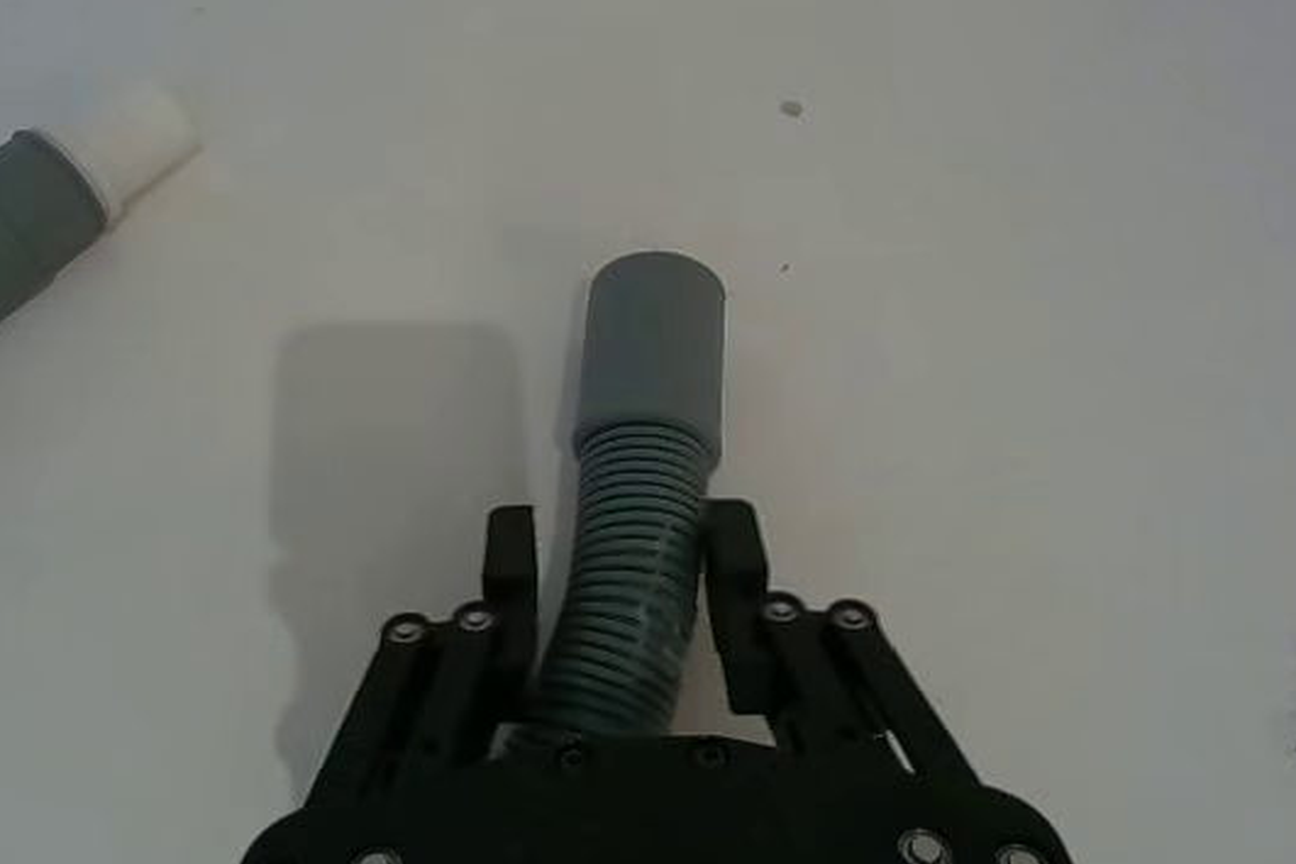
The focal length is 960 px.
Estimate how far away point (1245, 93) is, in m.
0.276
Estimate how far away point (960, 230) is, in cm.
24.4
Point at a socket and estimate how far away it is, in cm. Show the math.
Location: (652, 347)
Edge pixels: (581, 352), (724, 364)
Span in pixels = √((724 − 581)² + (364 − 352)²) = 144 px
Physical span ≈ 2.8 cm
Distance from the camera = focal length × physical span / span in pixels = 960 × 2.8 / 144 = 18.7 cm
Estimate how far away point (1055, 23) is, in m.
0.287
